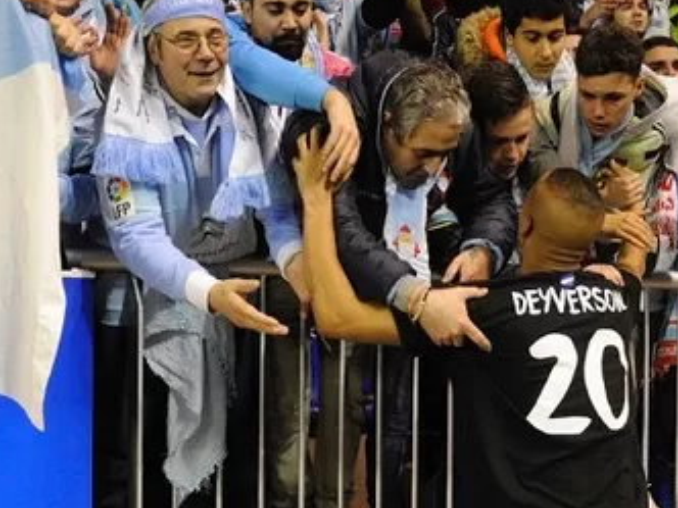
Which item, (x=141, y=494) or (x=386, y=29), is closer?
(x=141, y=494)

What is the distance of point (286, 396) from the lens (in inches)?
209

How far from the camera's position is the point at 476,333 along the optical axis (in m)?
4.53

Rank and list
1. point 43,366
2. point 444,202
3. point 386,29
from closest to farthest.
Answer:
point 43,366
point 444,202
point 386,29

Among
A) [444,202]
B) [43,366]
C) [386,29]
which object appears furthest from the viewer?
[386,29]

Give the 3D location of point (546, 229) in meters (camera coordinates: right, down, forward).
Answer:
(0.62, -0.07, 4.62)

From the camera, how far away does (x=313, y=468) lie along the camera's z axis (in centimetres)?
550

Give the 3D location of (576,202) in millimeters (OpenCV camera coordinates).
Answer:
(703, -151, 4554)

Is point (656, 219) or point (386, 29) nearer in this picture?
point (656, 219)

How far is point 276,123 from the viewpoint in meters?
5.23

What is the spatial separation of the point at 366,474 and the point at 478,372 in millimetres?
1291

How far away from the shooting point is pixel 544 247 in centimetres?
465

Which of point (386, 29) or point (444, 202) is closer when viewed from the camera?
point (444, 202)

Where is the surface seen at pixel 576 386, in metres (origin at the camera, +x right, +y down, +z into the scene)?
(0.70, 0.39, 4.55)

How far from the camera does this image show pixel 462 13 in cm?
829

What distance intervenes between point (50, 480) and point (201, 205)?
1.00m

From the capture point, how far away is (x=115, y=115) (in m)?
4.86

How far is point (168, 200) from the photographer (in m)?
4.97

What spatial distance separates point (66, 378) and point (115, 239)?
0.47 metres

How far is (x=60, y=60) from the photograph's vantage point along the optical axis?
5.03m

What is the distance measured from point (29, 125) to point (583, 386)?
1.81 m

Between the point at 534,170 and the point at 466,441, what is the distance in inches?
58.0

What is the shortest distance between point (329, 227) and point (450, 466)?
58.5 inches
